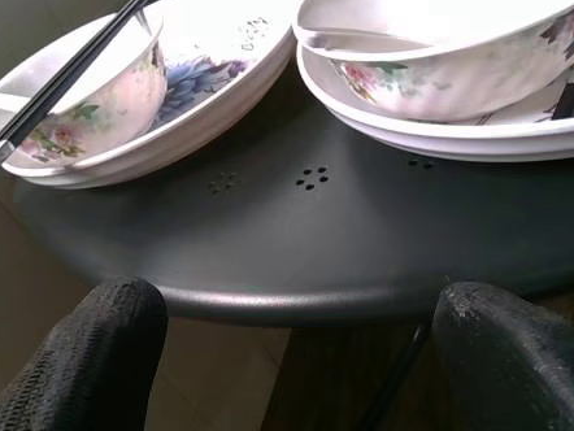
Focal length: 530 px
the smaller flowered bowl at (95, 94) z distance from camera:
27.6 centimeters
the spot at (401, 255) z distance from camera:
19.8 centimeters
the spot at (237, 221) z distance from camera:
25.0 centimeters
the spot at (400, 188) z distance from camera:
22.3 centimeters
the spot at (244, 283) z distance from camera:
21.8 centimeters
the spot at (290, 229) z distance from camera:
23.2 centimeters
